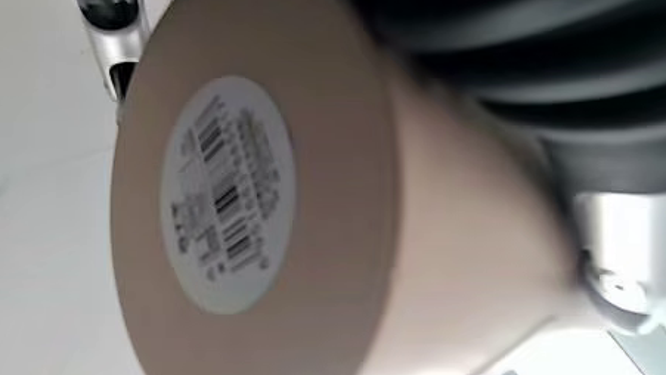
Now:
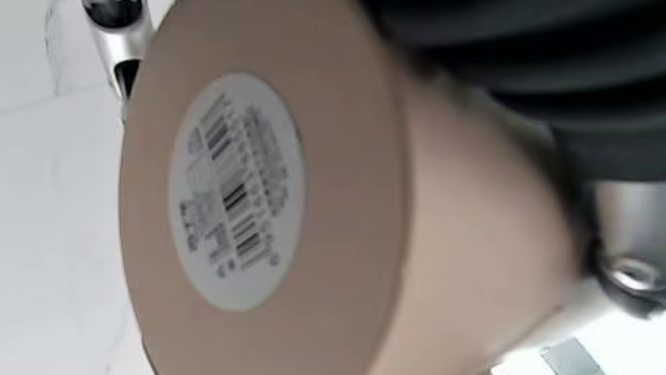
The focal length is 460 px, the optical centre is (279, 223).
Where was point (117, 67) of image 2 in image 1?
on the gripper
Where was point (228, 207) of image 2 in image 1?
moved
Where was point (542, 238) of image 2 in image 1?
moved
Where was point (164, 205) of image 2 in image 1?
moved
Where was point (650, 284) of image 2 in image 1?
on the gripper
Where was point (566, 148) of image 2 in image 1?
on the gripper
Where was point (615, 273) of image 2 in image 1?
on the gripper
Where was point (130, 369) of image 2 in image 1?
out of view
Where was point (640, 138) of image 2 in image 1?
on the gripper
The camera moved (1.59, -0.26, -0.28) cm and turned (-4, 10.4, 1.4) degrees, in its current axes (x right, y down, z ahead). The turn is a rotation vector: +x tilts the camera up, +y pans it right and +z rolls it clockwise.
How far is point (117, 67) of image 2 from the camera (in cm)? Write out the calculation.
Match in image 1: it moves with the camera, so can't triangulate
Estimated depth ≈ 12.0 cm
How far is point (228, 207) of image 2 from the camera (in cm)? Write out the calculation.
Match in image 1: it moved, so can't triangulate
Estimated depth ≈ 7.9 cm
